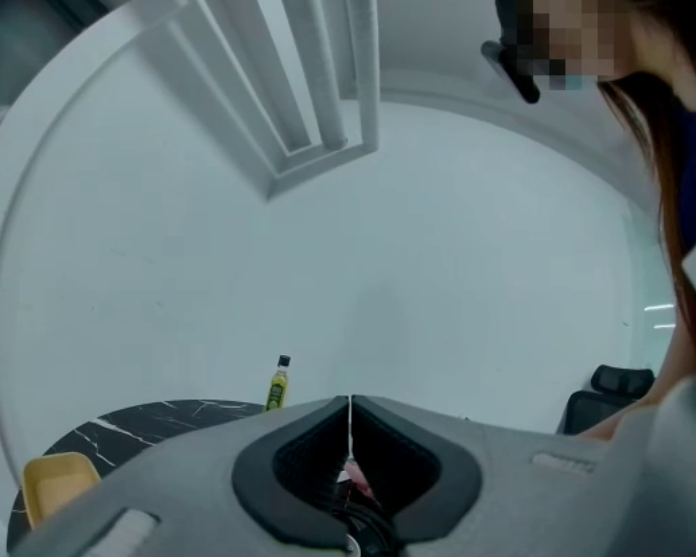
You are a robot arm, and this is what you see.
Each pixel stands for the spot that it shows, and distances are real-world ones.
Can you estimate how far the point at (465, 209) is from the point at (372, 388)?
The point at (372, 388) and the point at (465, 209) are 95.1 cm apart.

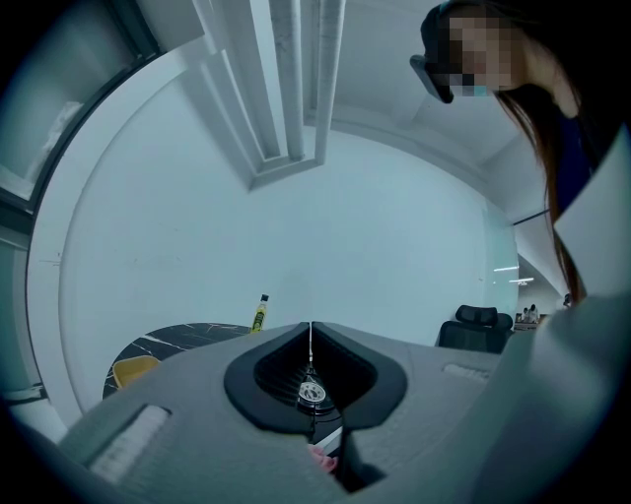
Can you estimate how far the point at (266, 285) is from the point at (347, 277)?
The point at (347, 277) and the point at (266, 285) are 55.7 cm apart.

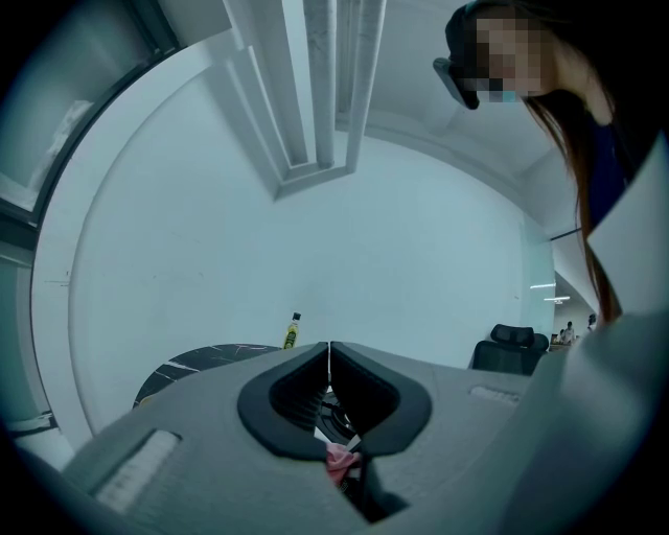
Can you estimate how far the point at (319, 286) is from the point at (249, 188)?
The point at (249, 188) and the point at (319, 286) are 75.1 cm apart.

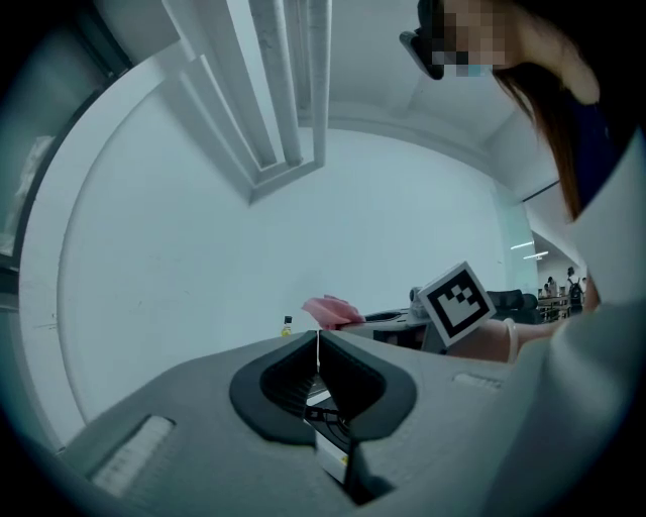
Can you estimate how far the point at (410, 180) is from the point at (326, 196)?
The point at (326, 196) and the point at (410, 180) are 74.0 cm apart.

